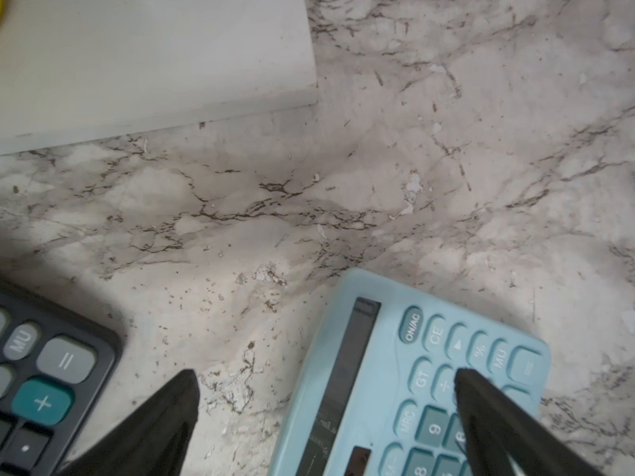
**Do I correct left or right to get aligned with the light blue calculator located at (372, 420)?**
The answer is right.

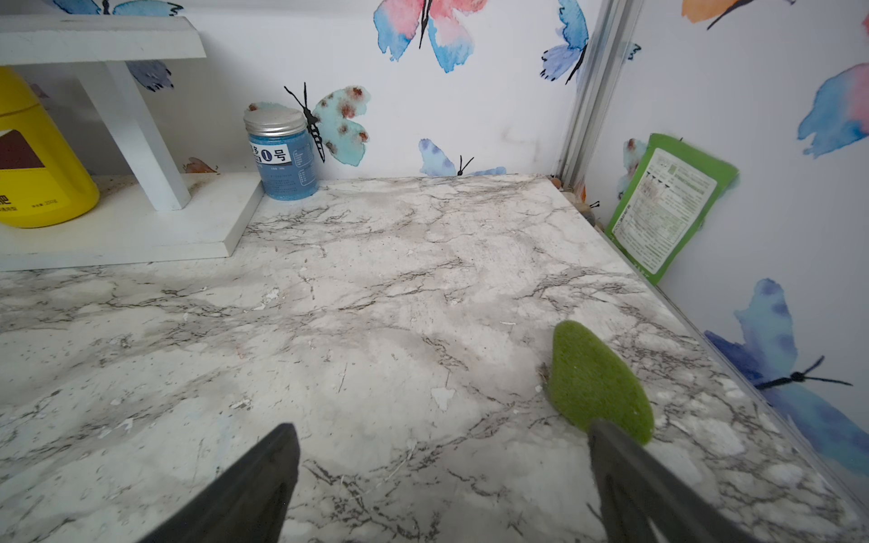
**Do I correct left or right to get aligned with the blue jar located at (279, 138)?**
The answer is left.

